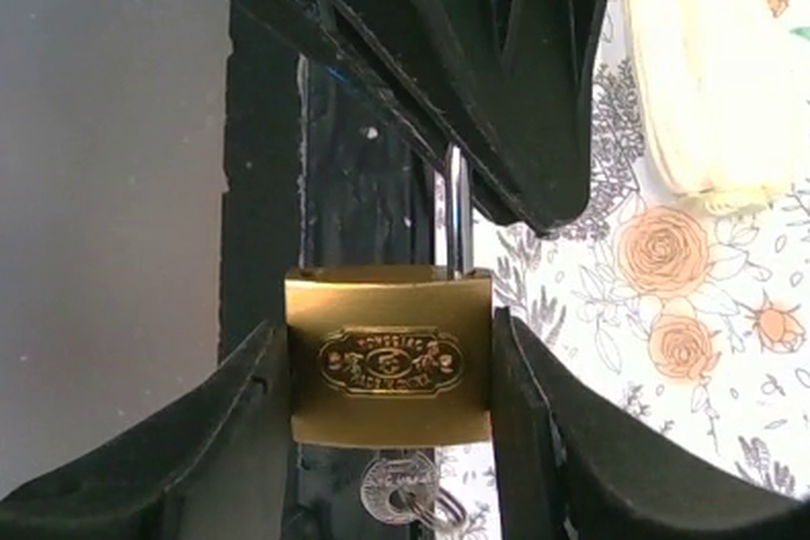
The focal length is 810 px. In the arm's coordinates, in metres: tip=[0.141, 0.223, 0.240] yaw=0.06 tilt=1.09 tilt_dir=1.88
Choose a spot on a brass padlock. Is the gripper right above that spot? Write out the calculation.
Brass padlock: at (390, 341)
Going straight down, the gripper lands at: (395, 336)
Error right in the image: about 0.003 m
Error up in the image: about -0.001 m
Image right, in the arm's axes = (cos(yaw), sin(yaw)) = (cos(0.06), sin(0.06)) = (0.998, 0.060)
Image up, in the arm's axes = (-sin(yaw), cos(yaw)) = (-0.060, 0.998)
Move = error right * image right + error up * image up = 0.003 * (0.998, 0.060) + (-0.001) * (-0.060, 0.998) = (0.003, -0.001) m
Target = tip + move = (0.141, 0.223) + (0.003, -0.001) = (0.144, 0.222) m
Distance to move = sqrt(0.003^2 + (-0.001)^2) = 0.003 m
Lined up (within 0.02 m)? 0.003 < 0.02, so yes
